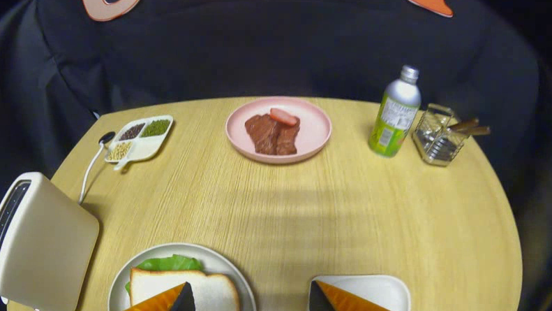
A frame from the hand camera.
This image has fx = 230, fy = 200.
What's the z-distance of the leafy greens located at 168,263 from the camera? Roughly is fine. Somewhere near 24cm.
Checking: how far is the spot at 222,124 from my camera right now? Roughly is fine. About 52cm from the camera.
